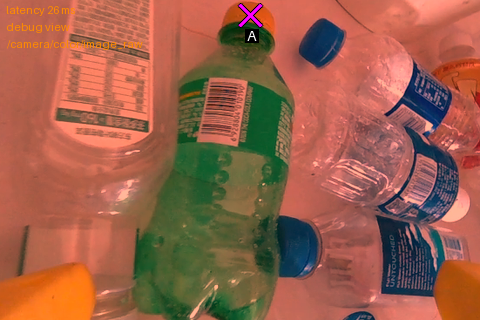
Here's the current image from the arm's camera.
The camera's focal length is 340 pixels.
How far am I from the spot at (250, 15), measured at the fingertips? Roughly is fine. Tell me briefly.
About 0.14 m from the spot at (250, 15).
